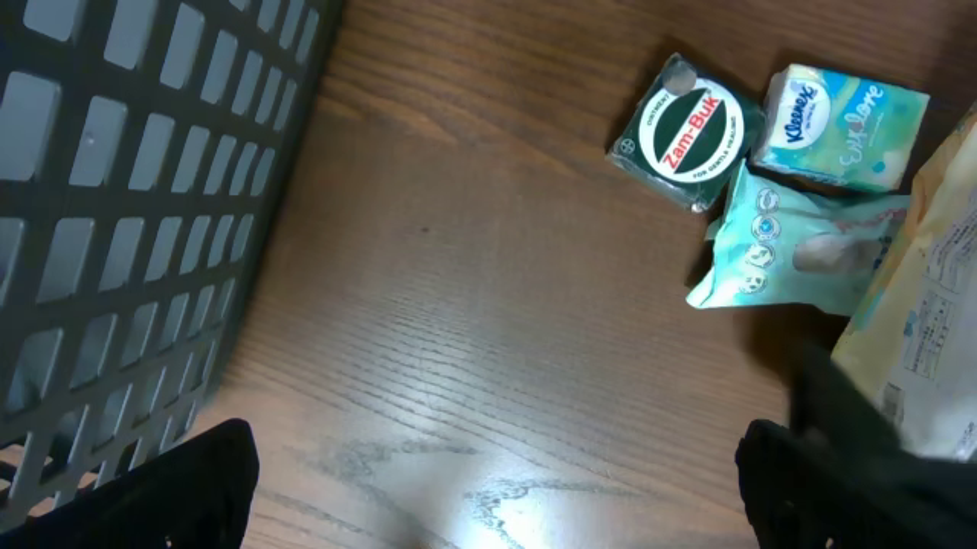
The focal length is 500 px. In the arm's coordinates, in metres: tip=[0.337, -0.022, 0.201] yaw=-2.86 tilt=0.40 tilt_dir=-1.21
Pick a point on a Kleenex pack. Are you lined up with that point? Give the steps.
Kleenex pack: pixel (843, 118)
Spot straight below the gripper: (502, 309)
Error right in the image ≈ 0.179 m
Error up in the image ≈ 0.108 m
Image right, in the arm's axes = (cos(yaw), sin(yaw)) = (cos(-2.86), sin(-2.86)) = (-0.961, -0.278)
Image up, in the arm's axes = (-sin(yaw), cos(yaw)) = (0.278, -0.961)
Move = error right * image right + error up * image up = 0.179 * (-0.961, -0.278) + 0.108 * (0.278, -0.961) = (-0.142, -0.154) m
Goal = tip + move = (0.337, -0.022) + (-0.142, -0.154) = (0.195, -0.176) m
Distance to move = sqrt((-0.142)^2 + (-0.154)^2) = 0.209 m
Lined up (within 0.02 m)? 0.209 >= 0.02, so no
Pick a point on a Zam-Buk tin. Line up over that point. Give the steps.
Zam-Buk tin: pixel (690, 136)
Spot straight below the gripper: (502, 309)
Error right in the image ≈ 0.102 m
Error up in the image ≈ 0.100 m
Image right, in the arm's axes = (cos(yaw), sin(yaw)) = (cos(-2.86), sin(-2.86)) = (-0.961, -0.278)
Image up, in the arm's axes = (-sin(yaw), cos(yaw)) = (0.278, -0.961)
Move = error right * image right + error up * image up = 0.102 * (-0.961, -0.278) + 0.100 * (0.278, -0.961) = (-0.070, -0.124) m
Goal = tip + move = (0.337, -0.022) + (-0.070, -0.124) = (0.267, -0.146) m
Distance to move = sqrt((-0.070)^2 + (-0.124)^2) = 0.142 m
Lined up before moving (within 0.02 m)? 0.142 >= 0.02, so no
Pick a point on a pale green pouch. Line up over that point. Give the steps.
Pale green pouch: pixel (794, 243)
Spot straight below the gripper: (502, 309)
Error right in the image ≈ 0.155 m
Error up in the image ≈ 0.043 m
Image right, in the arm's axes = (cos(yaw), sin(yaw)) = (cos(-2.86), sin(-2.86)) = (-0.961, -0.278)
Image up, in the arm's axes = (-sin(yaw), cos(yaw)) = (0.278, -0.961)
Move = error right * image right + error up * image up = 0.155 * (-0.961, -0.278) + 0.043 * (0.278, -0.961) = (-0.137, -0.084) m
Goal = tip + move = (0.337, -0.022) + (-0.137, -0.084) = (0.200, -0.106) m
Distance to move = sqrt((-0.137)^2 + (-0.084)^2) = 0.161 m
Lined up before moving (within 0.02 m)? 0.161 >= 0.02, so no
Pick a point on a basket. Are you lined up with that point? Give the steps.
Basket: pixel (138, 182)
Spot straight below the gripper: (502, 309)
Error right in the image ≈ -0.118 m
Error up in the image ≈ 0.060 m
Image right, in the arm's axes = (cos(yaw), sin(yaw)) = (cos(-2.86), sin(-2.86)) = (-0.961, -0.278)
Image up, in the arm's axes = (-sin(yaw), cos(yaw)) = (0.278, -0.961)
Move = error right * image right + error up * image up = -0.118 * (-0.961, -0.278) + 0.060 * (0.278, -0.961) = (0.130, -0.025) m
Goal = tip + move = (0.337, -0.022) + (0.130, -0.025) = (0.467, -0.047) m
Distance to move = sqrt(0.130^2 + (-0.025)^2) = 0.132 m
Lined up (within 0.02 m)? 0.132 >= 0.02, so no
